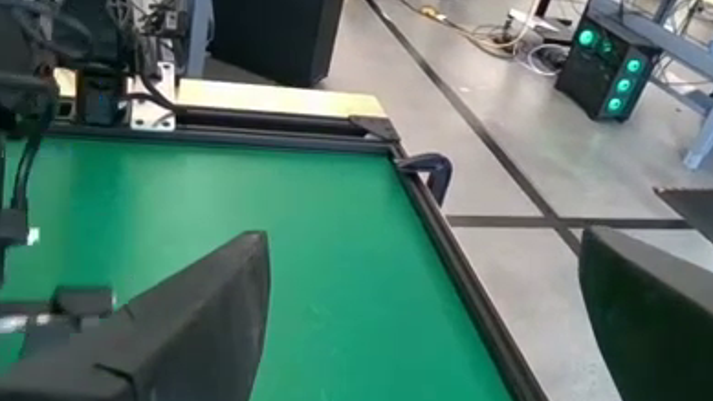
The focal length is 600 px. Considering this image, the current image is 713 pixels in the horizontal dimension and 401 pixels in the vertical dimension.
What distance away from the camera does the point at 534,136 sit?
2.90 metres

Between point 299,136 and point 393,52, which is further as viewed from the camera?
point 393,52

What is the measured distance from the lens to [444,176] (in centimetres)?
79.0

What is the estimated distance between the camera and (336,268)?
0.62 m

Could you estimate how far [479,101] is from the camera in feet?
10.24

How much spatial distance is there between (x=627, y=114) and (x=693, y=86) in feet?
1.51

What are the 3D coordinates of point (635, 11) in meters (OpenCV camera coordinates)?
(1.550, -1.050, 3.221)

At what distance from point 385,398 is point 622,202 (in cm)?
229.4

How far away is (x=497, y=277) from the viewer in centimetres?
195.5

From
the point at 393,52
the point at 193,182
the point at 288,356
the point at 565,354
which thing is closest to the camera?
the point at 288,356

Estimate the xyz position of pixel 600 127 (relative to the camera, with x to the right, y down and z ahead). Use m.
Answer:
(1.304, -0.394, 3.147)

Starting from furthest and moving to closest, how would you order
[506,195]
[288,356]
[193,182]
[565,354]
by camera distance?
[506,195]
[565,354]
[193,182]
[288,356]

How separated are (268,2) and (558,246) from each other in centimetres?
166.3

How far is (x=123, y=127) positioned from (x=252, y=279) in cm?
69.6

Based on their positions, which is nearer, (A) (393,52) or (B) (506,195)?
(B) (506,195)

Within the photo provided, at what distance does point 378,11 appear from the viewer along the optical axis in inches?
162.87

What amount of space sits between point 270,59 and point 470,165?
1.09 metres

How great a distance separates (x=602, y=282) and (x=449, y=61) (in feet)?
11.78

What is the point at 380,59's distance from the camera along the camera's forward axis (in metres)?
3.38

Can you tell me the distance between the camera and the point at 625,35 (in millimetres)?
3108

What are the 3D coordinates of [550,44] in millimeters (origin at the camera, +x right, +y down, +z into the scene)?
(1291, -1036, 3878)

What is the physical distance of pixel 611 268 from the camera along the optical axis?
9.4cm

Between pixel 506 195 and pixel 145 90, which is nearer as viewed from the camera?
pixel 145 90
